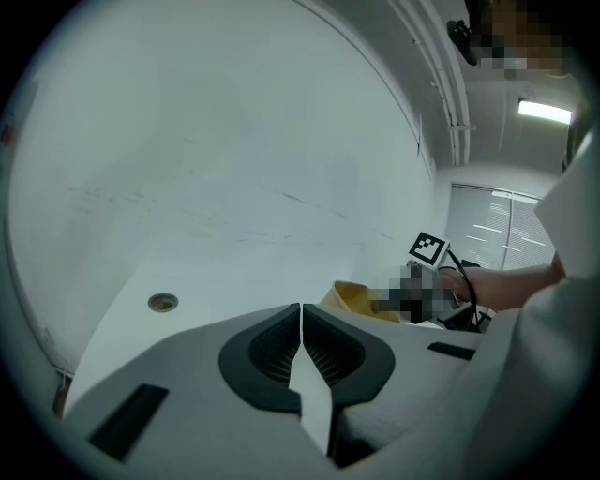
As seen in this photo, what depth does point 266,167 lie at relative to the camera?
0.495 meters

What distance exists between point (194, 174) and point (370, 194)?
3.305 feet

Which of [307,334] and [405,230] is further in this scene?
[405,230]

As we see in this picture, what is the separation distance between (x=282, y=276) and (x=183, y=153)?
60.0cm

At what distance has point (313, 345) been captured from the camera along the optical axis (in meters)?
0.088

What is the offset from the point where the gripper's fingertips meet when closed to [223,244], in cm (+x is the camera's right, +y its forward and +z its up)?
(-27.7, 34.7, 3.7)

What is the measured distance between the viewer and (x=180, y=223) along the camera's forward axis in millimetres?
362

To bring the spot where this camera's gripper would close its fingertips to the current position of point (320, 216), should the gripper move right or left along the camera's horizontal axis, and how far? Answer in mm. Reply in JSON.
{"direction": "right", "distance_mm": 88}

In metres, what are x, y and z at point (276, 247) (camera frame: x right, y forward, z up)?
(-0.104, 0.584, -0.036)

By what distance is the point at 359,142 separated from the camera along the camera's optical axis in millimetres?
767

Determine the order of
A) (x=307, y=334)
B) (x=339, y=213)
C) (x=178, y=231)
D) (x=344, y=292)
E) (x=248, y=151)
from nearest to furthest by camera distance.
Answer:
(x=307, y=334) < (x=344, y=292) < (x=178, y=231) < (x=248, y=151) < (x=339, y=213)

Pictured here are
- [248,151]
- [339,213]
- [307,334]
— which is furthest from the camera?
[339,213]

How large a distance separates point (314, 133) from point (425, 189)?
2341 millimetres

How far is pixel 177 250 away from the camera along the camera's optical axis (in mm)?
368

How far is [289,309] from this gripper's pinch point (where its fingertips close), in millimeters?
23

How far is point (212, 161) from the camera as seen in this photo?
382 mm

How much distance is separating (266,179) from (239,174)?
0.103 meters

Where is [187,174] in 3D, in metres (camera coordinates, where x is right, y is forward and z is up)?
(-0.349, 0.347, 0.200)

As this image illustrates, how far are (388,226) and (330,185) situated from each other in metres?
0.820

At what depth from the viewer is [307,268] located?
70.9cm

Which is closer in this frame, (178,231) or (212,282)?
(178,231)

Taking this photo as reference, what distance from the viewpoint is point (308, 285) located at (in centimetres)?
72.8

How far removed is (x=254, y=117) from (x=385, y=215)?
1162 mm

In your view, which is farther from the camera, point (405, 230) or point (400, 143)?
point (405, 230)

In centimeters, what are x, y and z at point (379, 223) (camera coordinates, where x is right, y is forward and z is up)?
(63.5, 105.9, 12.9)

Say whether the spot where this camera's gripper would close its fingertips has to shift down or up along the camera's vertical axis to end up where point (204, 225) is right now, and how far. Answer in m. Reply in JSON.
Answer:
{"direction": "up", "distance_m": 0.099}

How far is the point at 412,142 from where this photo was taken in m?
1.308
